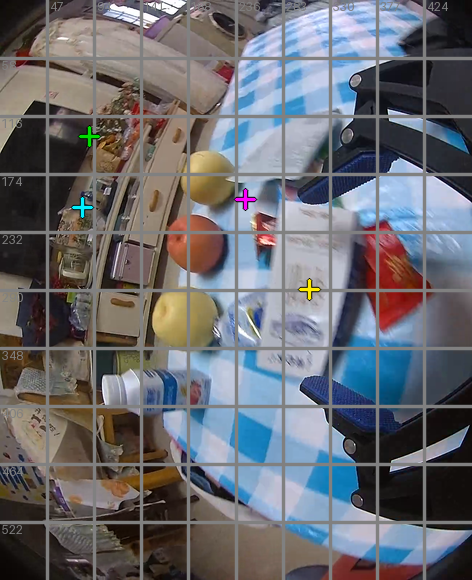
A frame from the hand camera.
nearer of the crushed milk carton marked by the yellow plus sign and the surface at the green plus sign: crushed milk carton marked by the yellow plus sign
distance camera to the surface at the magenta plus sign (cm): 28.1
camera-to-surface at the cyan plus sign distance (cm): 98.0
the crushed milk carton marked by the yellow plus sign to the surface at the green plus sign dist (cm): 176.7
